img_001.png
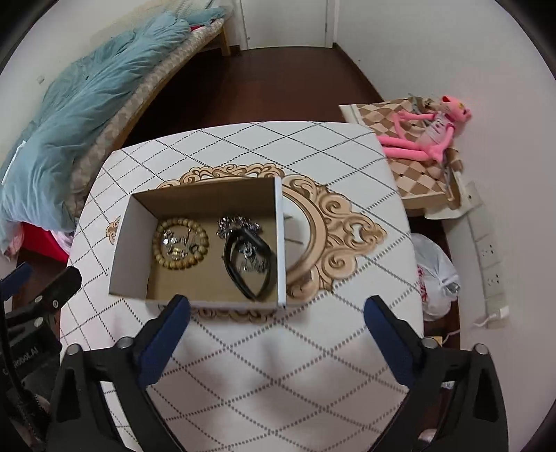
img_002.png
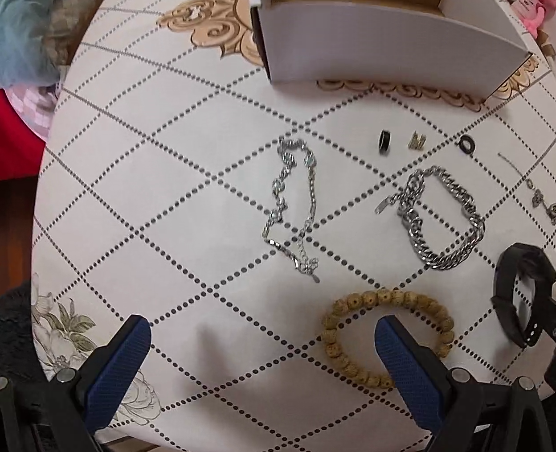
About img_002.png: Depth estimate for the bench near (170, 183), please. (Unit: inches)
6.3

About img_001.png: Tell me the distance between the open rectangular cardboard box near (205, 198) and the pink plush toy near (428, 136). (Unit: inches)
27.2

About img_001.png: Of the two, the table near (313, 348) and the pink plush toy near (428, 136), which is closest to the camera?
table

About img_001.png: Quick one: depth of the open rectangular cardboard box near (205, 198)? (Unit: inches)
9.0

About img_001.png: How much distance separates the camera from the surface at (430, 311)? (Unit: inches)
18.9

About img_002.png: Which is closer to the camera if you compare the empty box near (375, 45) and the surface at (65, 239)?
empty box near (375, 45)

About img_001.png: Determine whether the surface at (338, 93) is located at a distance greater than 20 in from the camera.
Yes

